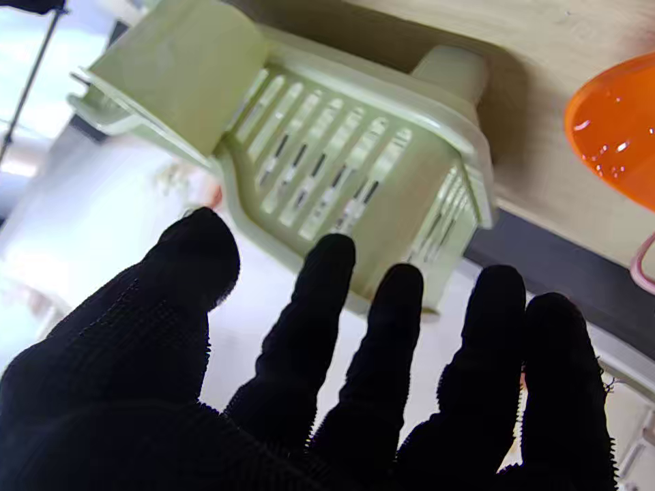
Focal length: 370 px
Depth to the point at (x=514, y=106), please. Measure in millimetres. 288mm
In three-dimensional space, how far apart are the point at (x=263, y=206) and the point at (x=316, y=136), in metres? 0.065m
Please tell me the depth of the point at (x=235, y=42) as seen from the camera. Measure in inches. 11.2in
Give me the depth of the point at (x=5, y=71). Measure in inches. 90.3in
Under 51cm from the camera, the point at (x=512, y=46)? Yes
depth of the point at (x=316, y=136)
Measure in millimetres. 279mm
